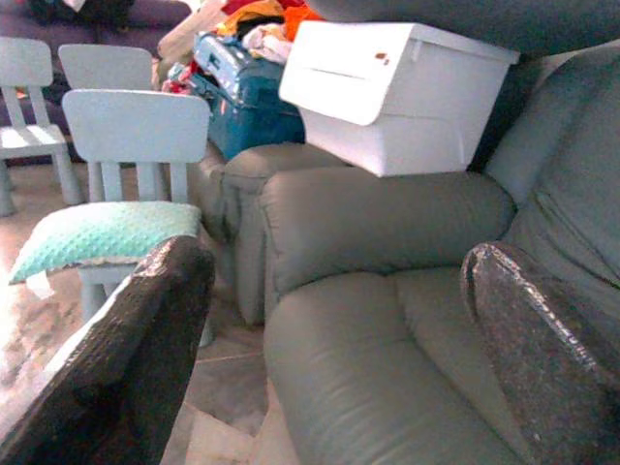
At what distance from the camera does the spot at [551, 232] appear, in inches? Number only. 29.3
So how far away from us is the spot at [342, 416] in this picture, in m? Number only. 0.508
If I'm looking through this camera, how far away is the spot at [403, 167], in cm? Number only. 80.9
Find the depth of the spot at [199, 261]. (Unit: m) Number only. 0.088
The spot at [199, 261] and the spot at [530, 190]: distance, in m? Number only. 0.909
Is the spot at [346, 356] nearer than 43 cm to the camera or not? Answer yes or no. No
